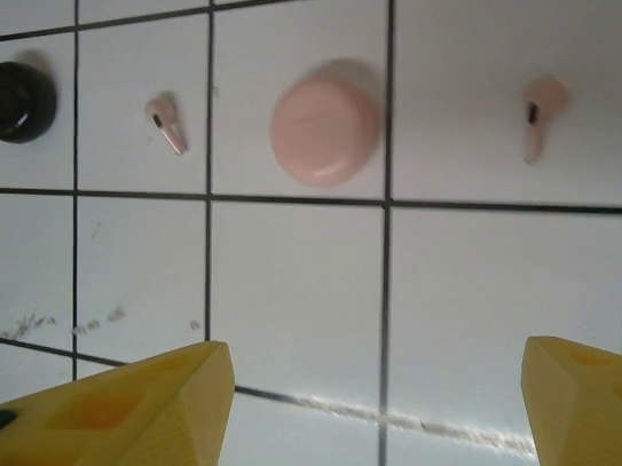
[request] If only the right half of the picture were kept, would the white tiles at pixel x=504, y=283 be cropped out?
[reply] No
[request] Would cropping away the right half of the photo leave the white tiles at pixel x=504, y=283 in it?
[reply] No
